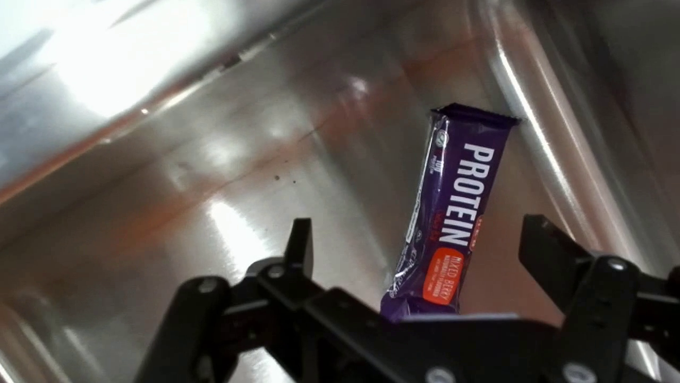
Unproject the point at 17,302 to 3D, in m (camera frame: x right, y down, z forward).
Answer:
(-0.208, 0.074, 0.248)

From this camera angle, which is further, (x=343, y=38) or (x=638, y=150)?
(x=343, y=38)

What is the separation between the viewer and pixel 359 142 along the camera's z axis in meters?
0.226

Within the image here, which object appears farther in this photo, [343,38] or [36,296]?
[36,296]

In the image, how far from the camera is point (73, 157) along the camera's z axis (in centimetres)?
12.5

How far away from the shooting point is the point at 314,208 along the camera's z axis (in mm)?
236

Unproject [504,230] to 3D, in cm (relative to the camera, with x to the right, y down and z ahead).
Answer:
(9.5, 2.6, 22.8)

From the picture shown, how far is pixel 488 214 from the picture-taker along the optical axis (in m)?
0.227

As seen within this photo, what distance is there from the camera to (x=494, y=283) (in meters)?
0.236

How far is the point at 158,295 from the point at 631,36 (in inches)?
11.27

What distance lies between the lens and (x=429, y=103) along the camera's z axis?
0.219m

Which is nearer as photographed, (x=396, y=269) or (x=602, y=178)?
(x=602, y=178)

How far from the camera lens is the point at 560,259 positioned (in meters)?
0.129

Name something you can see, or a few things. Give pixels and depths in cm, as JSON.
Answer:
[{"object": "purple packet", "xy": [451, 213], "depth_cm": 21.3}, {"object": "steel sink", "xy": [334, 213], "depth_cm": 23.6}]

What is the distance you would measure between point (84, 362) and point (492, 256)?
0.913 feet

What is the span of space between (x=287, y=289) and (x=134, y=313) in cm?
20.4

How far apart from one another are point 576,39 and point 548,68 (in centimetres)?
2.1

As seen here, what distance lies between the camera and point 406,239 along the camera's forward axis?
0.234 m
